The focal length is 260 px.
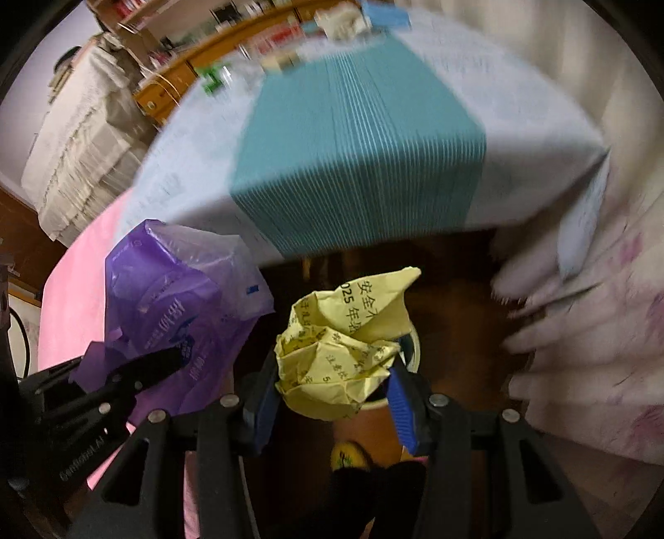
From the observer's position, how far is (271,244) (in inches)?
10.65

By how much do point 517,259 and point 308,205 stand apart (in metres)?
0.518

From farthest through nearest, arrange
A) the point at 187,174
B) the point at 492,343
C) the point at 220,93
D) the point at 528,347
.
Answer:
1. the point at 492,343
2. the point at 528,347
3. the point at 220,93
4. the point at 187,174

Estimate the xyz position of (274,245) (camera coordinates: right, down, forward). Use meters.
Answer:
(-0.065, -0.044, 0.273)

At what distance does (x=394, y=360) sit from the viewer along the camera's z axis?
101 mm

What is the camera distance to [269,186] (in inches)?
7.75

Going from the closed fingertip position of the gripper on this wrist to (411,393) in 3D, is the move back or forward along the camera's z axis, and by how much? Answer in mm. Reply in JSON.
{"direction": "back", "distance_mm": 47}

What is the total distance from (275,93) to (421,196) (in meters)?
0.238

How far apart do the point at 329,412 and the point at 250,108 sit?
34.6 centimetres

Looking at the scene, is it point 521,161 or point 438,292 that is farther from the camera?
point 438,292

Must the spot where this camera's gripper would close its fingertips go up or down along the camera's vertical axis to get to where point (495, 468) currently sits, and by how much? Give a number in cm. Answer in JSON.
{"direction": "down", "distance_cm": 2.0}

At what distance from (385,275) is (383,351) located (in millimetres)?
32

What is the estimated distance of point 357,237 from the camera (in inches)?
10.50

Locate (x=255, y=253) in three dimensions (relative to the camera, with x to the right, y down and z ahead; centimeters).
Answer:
(-8.9, -3.8, 28.5)

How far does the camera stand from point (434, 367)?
2.273ft

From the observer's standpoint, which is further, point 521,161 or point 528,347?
point 528,347

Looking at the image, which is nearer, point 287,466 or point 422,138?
point 422,138

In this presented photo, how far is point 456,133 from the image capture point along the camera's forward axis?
165 mm

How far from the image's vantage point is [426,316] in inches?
29.35

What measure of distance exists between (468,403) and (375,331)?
2.402 feet

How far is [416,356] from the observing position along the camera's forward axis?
501 mm

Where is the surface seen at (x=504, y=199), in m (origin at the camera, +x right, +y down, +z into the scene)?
(0.174, -0.087, 0.204)

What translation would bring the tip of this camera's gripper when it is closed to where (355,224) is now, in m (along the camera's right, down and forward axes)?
(0.021, -0.097, 0.116)

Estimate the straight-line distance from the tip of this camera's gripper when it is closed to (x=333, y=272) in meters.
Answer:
0.746

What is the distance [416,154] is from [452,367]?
68.2 centimetres

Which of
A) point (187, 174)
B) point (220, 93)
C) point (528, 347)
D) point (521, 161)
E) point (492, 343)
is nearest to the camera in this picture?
point (521, 161)

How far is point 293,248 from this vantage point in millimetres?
281
